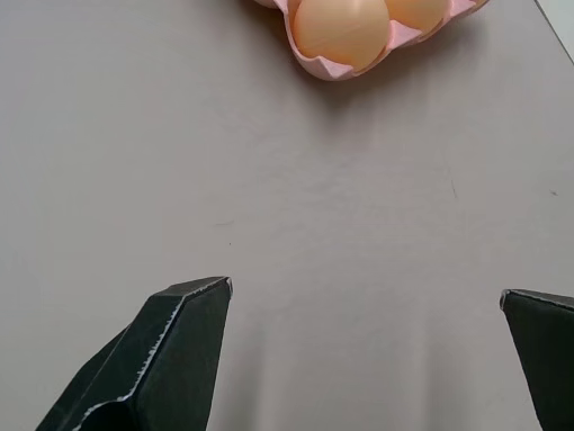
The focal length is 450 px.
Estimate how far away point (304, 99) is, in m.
0.208
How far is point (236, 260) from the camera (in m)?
0.183
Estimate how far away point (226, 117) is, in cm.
19.9
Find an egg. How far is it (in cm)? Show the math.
Pixel: (340, 30)
Endpoints: (293, 35), (387, 35)
Span in pixels = 387 − 293 = 94 px
True span ≈ 4.1 cm
Depth = focal length × true span / span in pixels = 450 × 4.1 / 94 = 19.6 cm
